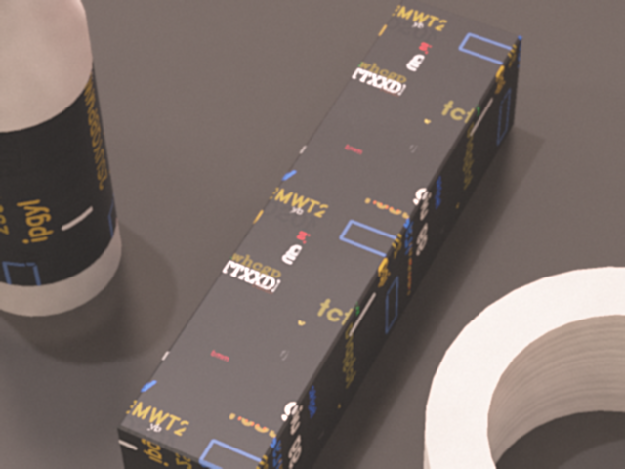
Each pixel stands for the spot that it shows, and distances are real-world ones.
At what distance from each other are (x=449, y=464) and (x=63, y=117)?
0.142 m

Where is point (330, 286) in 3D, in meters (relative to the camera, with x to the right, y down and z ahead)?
(0.005, 0.015, 0.553)

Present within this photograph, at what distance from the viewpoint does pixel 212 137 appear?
0.644 meters

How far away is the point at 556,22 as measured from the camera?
67.3 cm

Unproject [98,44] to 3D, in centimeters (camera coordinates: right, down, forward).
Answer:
(-7.3, -6.5, 67.1)

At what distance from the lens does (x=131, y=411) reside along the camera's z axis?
1.732 ft

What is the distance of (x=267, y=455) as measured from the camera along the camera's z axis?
1.704ft

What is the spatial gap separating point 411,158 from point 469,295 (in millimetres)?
50

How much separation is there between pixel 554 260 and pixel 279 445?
128mm

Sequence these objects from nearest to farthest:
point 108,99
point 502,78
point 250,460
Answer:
1. point 250,460
2. point 502,78
3. point 108,99

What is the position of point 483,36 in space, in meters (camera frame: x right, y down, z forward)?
(0.053, -0.061, 0.611)

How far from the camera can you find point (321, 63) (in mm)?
663

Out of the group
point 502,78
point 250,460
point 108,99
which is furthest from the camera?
point 108,99

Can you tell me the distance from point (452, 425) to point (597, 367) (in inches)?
2.41

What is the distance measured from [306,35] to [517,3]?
7.4 cm

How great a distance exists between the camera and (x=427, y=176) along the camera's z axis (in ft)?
1.892

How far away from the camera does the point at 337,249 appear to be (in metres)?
0.561

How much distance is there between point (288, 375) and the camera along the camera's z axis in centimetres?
53.4

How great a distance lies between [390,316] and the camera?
0.585 meters

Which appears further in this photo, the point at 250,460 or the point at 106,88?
the point at 106,88

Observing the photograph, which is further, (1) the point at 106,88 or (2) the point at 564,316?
(1) the point at 106,88

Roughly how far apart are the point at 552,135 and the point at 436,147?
7.2 centimetres

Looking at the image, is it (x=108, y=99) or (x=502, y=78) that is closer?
(x=502, y=78)
